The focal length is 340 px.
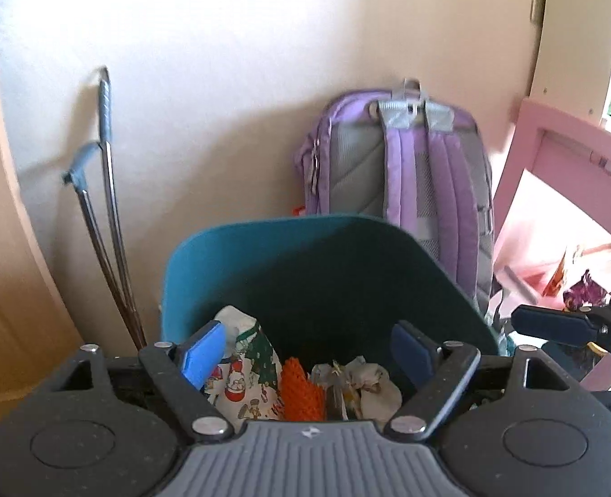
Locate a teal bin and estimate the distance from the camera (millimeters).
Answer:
(240, 255), 326 millimeters

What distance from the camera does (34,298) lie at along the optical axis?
0.445m

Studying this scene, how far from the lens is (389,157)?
451 mm

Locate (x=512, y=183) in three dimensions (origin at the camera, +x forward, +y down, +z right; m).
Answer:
(0.632, -0.141, 0.453)

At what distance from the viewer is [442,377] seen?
7.9cm

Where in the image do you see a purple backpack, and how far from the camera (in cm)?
[403,161], 46.4 cm

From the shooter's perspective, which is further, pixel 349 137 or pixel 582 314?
pixel 349 137

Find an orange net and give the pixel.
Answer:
(301, 391)

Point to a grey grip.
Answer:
[105, 113]

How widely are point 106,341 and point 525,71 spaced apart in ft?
3.743

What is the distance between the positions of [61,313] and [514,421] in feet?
2.200

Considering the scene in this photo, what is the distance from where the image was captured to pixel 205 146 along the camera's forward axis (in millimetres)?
507

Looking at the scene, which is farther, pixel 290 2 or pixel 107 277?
pixel 107 277

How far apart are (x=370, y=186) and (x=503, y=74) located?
413 millimetres

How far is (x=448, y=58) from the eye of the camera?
505 mm

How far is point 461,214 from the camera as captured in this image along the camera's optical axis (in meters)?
0.481

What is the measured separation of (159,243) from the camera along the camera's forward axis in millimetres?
585

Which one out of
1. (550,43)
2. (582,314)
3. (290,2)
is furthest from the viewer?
(550,43)

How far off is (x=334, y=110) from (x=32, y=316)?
0.631 meters

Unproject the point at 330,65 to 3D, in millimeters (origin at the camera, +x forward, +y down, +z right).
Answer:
(477, -288, 38)

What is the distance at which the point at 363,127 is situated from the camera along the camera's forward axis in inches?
18.49
